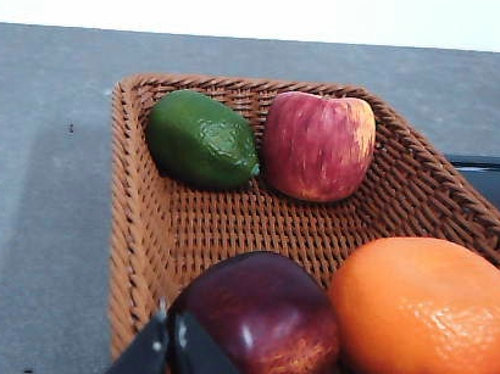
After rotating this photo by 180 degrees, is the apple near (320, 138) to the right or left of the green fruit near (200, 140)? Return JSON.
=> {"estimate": "left"}
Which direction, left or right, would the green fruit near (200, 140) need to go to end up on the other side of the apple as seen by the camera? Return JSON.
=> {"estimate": "right"}
